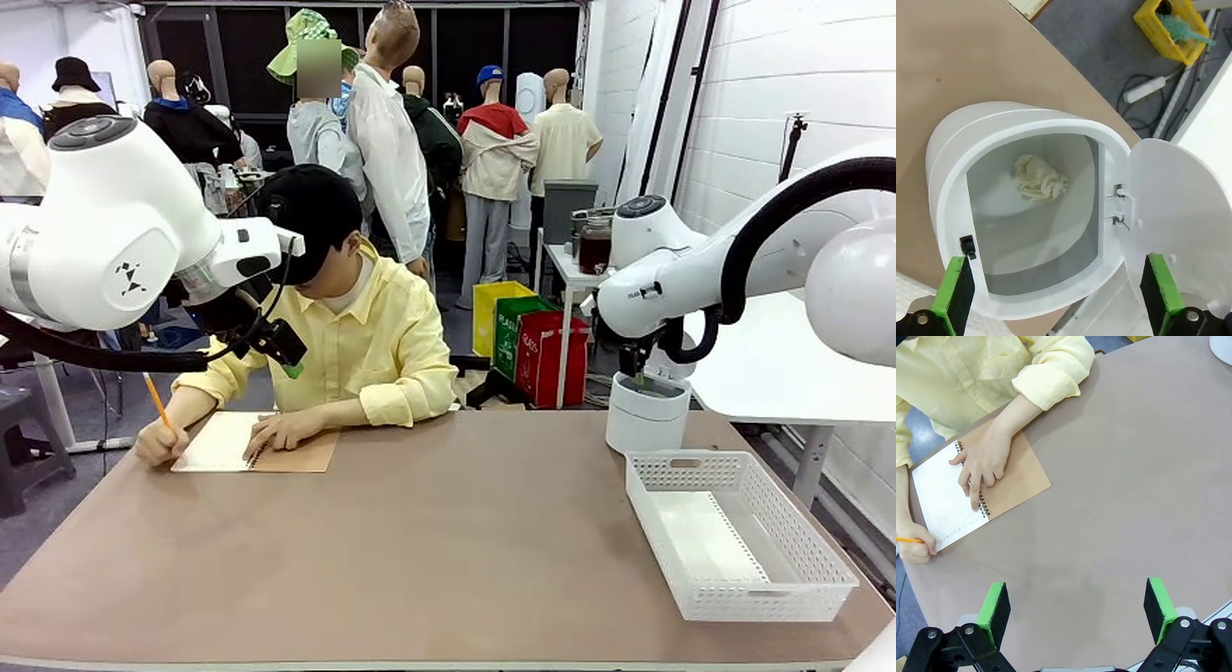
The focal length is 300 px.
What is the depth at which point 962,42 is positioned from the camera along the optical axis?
0.813 feet

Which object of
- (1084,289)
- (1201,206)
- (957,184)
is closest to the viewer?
(1201,206)

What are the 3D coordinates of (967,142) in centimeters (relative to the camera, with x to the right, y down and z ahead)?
(-5.2, -1.4, 15.8)

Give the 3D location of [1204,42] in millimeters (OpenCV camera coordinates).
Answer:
(697, -629, 1319)

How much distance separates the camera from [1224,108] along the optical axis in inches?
17.78

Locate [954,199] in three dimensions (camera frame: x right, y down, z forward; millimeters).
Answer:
(-58, 17, 153)

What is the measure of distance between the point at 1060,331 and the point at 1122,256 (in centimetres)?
153.3

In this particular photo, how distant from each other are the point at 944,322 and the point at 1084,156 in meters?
0.181

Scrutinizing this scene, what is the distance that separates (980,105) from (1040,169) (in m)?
0.082

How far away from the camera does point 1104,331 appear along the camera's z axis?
1345 millimetres

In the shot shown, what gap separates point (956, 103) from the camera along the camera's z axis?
0.859 ft

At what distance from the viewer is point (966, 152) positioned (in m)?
0.147

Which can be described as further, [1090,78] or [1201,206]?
[1090,78]

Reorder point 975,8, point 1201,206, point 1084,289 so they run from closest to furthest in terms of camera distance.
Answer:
point 1201,206 < point 1084,289 < point 975,8

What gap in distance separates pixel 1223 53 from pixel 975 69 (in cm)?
186.7

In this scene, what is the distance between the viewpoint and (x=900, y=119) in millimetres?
241

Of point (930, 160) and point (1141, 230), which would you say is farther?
point (930, 160)

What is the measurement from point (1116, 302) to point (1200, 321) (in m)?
1.467

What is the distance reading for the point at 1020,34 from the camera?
0.270 m

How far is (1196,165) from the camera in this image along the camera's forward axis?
0.122 meters

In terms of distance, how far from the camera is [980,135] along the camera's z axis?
156 millimetres

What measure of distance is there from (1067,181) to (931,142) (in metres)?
0.128

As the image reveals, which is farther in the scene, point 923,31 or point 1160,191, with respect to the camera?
point 923,31
